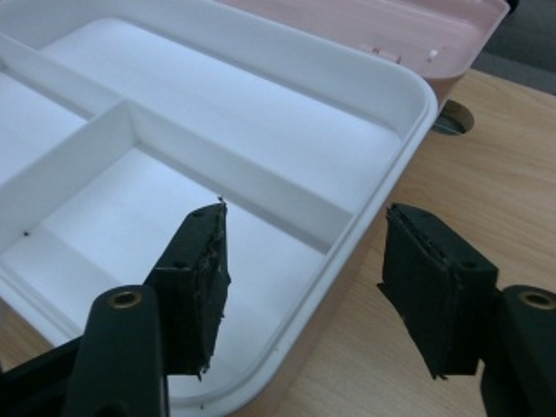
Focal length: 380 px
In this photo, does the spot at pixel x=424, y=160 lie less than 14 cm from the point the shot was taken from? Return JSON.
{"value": false}
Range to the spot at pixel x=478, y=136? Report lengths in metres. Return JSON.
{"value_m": 0.322}
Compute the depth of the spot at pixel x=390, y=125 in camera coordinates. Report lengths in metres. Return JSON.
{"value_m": 0.269}
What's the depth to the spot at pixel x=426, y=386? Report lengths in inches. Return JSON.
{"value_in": 8.1}
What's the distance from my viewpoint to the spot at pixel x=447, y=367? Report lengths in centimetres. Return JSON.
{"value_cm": 7.7}
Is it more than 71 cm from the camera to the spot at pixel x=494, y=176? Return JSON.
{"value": false}
